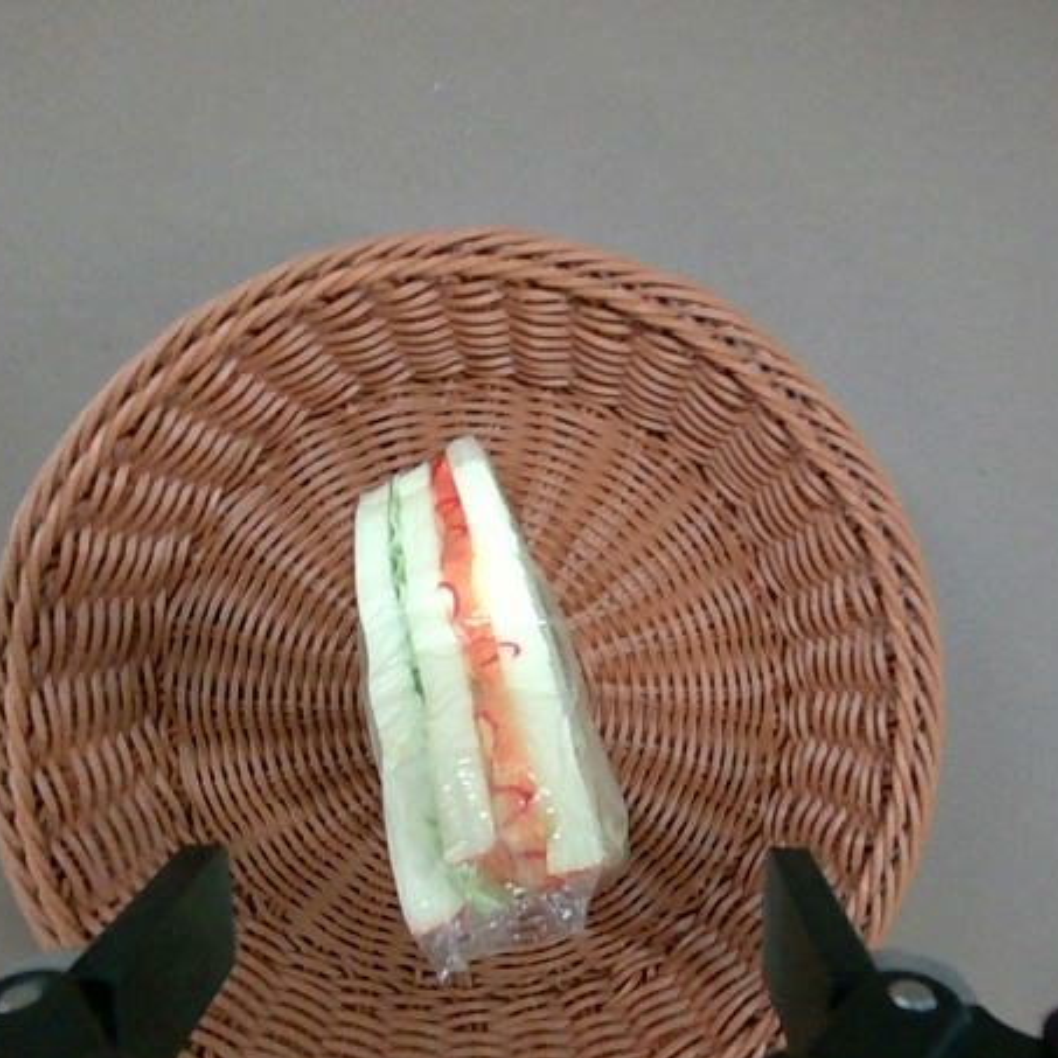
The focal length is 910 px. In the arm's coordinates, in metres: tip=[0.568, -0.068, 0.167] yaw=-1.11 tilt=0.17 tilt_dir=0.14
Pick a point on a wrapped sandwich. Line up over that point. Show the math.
Wrapped sandwich: at (479, 701)
Going straight down, the gripper lands at: (507, 793)
Offset right in the image ~ -0.007 m
Offset up in the image ~ 0.019 m
Image right, in the arm's axes = (cos(yaw), sin(yaw)) = (cos(-1.11), sin(-1.11)) = (0.445, -0.896)
Image up, in the arm's axes = (-sin(yaw), cos(yaw)) = (0.896, 0.445)
Move = offset right * image right + offset up * image up = -0.007 * (0.445, -0.896) + 0.019 * (0.896, 0.445) = (0.014, 0.015) m
Target = tip + move = (0.568, -0.068) + (0.014, 0.015) = (0.582, -0.053) m
Length of the move = sqrt(0.014**2 + 0.015**2) = 0.021 m
Lined up to begin with (within 0.02 m)? 0.021 >= 0.02, so no
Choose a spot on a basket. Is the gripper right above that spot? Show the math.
Basket: at (145, 585)
Going straight down, the gripper lands at: (507, 793)
Offset right in the image ~ -0.120 m
Offset up in the image ~ 0.048 m
Image right, in the arm's axes = (cos(yaw), sin(yaw)) = (cos(-1.11), sin(-1.11)) = (0.445, -0.896)
Image up, in the arm's axes = (-sin(yaw), cos(yaw)) = (0.896, 0.445)
Move = offset right * image right + offset up * image up = -0.120 * (0.445, -0.896) + 0.048 * (0.896, 0.445) = (-0.010, 0.129) m
Target = tip + move = (0.568, -0.068) + (-0.010, 0.129) = (0.558, 0.061) m
Length of the move = sqrt((-0.010)**2 + 0.129**2) = 0.129 m
Lined up (within 0.02 m)? 0.129 >= 0.02, so no
